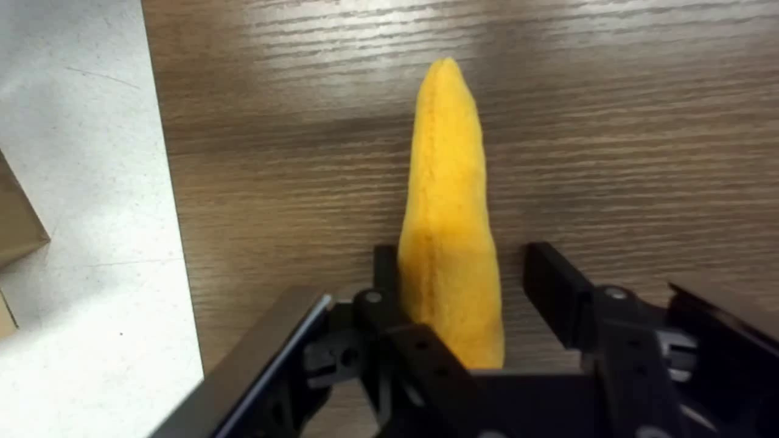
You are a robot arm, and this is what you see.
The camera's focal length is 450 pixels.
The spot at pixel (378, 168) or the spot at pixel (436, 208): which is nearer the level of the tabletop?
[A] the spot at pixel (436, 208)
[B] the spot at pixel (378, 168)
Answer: B
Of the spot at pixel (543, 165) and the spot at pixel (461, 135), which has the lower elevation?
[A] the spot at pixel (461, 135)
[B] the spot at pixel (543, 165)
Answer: B
